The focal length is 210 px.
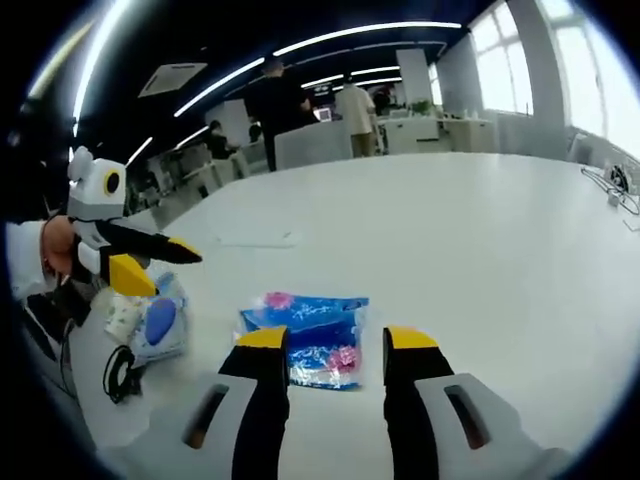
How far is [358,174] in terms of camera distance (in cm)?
64.6

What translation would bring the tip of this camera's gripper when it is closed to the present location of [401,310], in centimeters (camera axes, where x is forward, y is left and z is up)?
(8.0, -6.4, -2.7)

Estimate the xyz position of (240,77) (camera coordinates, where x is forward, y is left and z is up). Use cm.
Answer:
(347.9, 203.4, 352.9)

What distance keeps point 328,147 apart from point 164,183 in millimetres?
4976

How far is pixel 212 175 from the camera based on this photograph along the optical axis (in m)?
3.633

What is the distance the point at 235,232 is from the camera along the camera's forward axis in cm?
47.7

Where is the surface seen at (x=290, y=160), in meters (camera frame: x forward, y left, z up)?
(1.117, 0.224, 0.409)

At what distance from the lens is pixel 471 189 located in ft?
1.321

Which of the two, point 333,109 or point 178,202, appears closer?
point 333,109

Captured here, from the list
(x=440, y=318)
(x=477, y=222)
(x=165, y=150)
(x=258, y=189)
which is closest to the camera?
(x=440, y=318)

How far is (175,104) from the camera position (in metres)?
3.155

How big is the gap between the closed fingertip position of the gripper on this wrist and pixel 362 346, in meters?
0.079

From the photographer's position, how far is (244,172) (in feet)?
10.477

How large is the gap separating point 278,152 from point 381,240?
3.278 ft

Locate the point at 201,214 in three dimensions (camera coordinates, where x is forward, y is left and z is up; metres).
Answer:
(0.709, 0.501, 0.075)

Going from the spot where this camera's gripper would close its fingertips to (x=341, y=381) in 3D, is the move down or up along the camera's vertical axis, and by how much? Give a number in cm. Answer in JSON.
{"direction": "down", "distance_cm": 7.2}

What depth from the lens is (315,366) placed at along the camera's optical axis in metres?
0.169

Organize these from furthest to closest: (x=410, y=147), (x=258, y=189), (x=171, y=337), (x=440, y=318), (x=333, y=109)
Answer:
(x=333, y=109) > (x=410, y=147) > (x=258, y=189) > (x=171, y=337) > (x=440, y=318)

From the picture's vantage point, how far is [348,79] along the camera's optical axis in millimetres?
2103

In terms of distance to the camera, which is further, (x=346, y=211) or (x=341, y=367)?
(x=346, y=211)

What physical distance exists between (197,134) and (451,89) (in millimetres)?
6561

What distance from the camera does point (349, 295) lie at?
0.244m

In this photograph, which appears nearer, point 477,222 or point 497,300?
point 497,300

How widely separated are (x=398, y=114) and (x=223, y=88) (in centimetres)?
401.8

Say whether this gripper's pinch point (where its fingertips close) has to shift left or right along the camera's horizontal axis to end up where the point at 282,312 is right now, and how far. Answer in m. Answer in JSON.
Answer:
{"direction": "left", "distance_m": 0.068}

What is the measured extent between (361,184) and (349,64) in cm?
522.1

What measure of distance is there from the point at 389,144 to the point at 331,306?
9.067 feet
